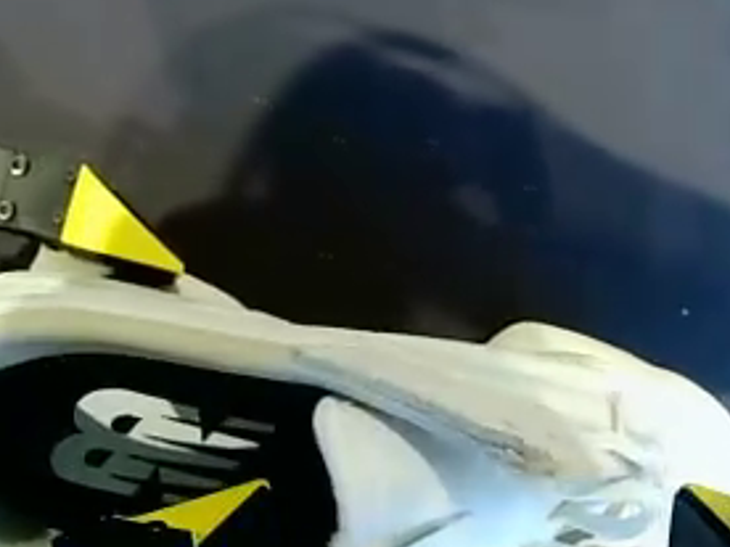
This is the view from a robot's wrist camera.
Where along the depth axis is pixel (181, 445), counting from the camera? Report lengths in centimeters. About 13.7 centimeters
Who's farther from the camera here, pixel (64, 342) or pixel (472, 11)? Pixel (472, 11)
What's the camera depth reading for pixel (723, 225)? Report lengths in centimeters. About 24.5 centimeters
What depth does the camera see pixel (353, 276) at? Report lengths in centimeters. About 19.2 centimeters
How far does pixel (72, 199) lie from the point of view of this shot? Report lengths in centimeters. About 12.8 centimeters
